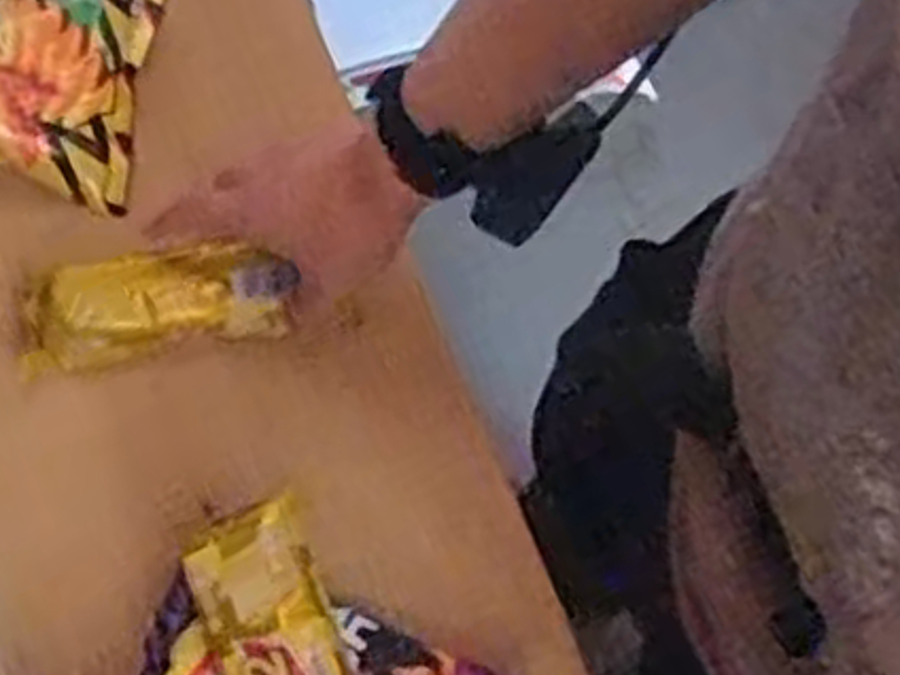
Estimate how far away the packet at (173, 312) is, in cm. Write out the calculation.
Endpoints: (17, 329), (299, 277)
Real size ≈ 14.6 cm
Apparent size = √((299 - 17)² + (329 - 277)²) = 287 px
Focal length ≈ 1380 px
Distance = focal length · real size / apparent size = 1380 · 14.6 / 287 = 70.2 cm
